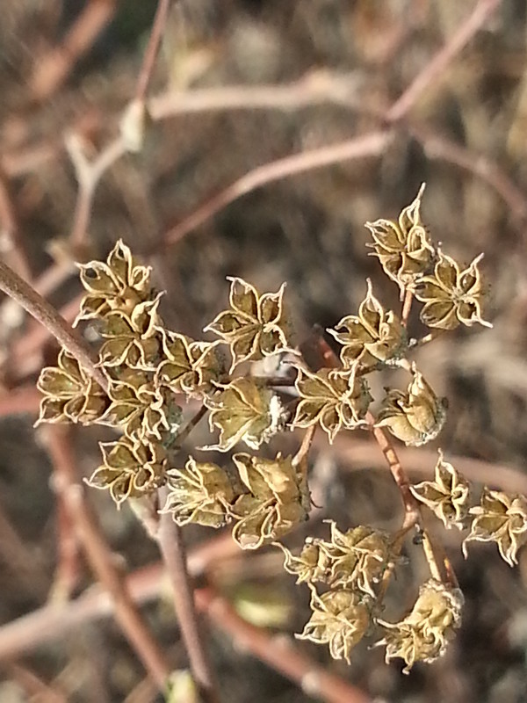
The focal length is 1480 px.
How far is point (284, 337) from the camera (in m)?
0.11
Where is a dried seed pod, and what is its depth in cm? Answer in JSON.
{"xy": [403, 244], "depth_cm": 11.2}
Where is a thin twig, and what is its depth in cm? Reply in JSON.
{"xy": [104, 555], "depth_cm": 16.0}
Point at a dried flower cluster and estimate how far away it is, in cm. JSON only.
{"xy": [270, 412], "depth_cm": 11.0}
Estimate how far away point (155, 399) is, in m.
0.11
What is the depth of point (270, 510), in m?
0.11
